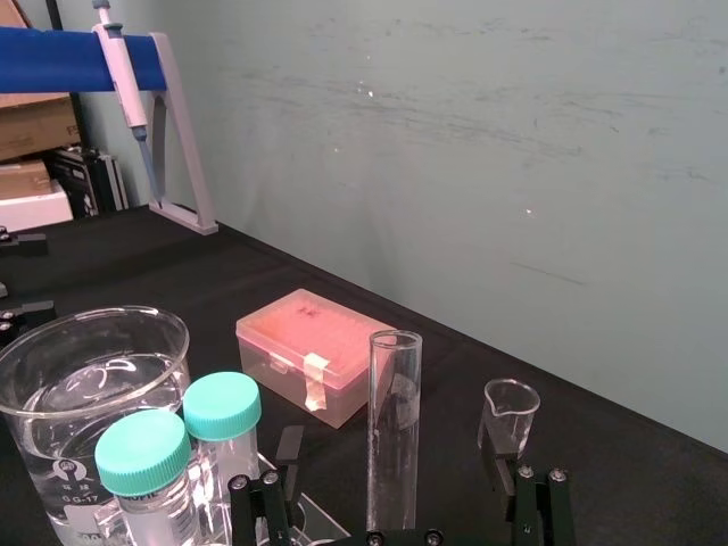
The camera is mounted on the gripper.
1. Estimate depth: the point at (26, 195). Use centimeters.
146.1 centimeters
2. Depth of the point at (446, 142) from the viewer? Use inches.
28.8 inches
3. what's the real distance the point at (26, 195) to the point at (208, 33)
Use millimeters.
918 millimeters
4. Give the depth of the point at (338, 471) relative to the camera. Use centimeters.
32.0 centimeters
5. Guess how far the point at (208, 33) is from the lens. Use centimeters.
102.8 centimeters
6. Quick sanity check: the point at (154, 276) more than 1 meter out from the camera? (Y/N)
N
